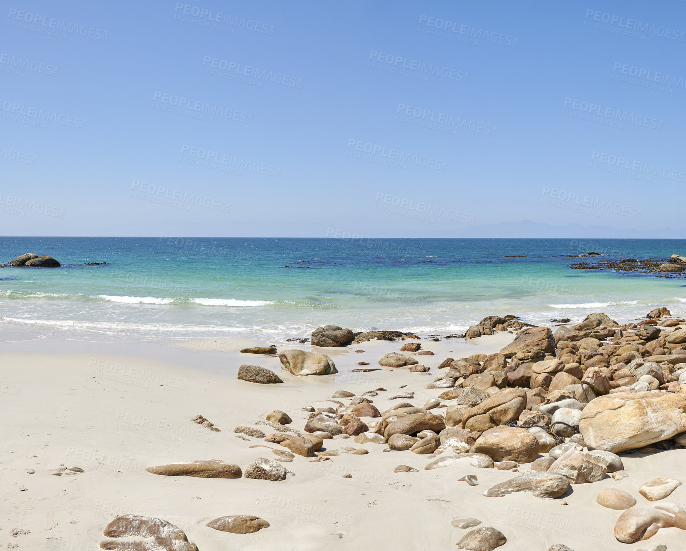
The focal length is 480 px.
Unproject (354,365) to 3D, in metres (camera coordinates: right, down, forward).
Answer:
(0.30, 2.40, 12.75)

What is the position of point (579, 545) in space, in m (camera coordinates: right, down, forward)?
(1.92, 2.19, 3.86)

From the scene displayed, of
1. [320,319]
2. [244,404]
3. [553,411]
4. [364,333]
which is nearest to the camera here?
[553,411]

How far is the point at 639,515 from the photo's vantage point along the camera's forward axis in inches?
154

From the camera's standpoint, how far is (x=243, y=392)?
32.3 feet

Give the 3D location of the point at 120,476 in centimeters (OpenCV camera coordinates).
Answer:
(-234, 212, 502)

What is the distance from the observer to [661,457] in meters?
5.19

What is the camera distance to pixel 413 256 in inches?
2926

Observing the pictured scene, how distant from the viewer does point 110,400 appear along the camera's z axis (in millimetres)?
8500

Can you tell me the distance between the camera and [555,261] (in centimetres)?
6781

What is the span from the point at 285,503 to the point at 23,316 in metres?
19.4

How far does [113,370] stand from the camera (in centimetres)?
1088

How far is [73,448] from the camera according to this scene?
562 centimetres

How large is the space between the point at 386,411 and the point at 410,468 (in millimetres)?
2741

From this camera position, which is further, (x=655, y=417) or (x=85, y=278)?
(x=85, y=278)

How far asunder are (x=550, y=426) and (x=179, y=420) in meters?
5.57

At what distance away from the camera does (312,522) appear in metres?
4.39

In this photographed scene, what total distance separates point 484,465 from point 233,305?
19.6 metres

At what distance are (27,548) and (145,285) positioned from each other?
30.4 metres

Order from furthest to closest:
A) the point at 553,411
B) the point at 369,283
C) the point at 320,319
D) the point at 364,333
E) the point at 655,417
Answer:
the point at 369,283 → the point at 320,319 → the point at 364,333 → the point at 553,411 → the point at 655,417

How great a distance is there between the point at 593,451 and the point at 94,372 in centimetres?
984

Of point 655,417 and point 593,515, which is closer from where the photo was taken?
point 593,515
